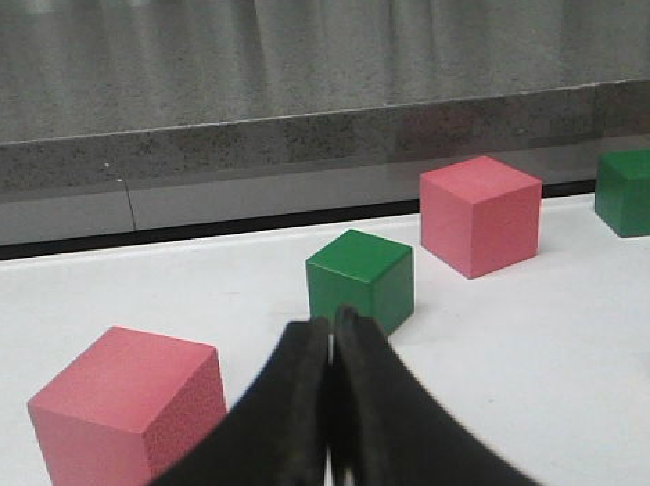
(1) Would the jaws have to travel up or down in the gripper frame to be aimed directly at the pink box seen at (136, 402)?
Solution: To aim directly at the pink box seen at (136, 402), the end effector must shift, in its own frame, down.
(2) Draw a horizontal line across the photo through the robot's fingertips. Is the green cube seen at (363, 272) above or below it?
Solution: In the photo, the green cube seen at (363, 272) is above the robot's fingertips.
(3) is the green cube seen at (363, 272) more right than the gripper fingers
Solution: Yes.
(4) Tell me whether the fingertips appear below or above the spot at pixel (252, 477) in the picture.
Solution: In the picture, the fingertips are above the spot at pixel (252, 477).
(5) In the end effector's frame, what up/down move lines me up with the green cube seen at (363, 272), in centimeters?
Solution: The TCP, moving up or down in the gripper's frame to center on the green cube seen at (363, 272), needs to go 10.3 cm down.
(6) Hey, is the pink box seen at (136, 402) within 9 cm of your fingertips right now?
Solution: No.
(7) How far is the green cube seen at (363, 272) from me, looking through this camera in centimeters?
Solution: The green cube seen at (363, 272) sits 39.9 cm from the camera.
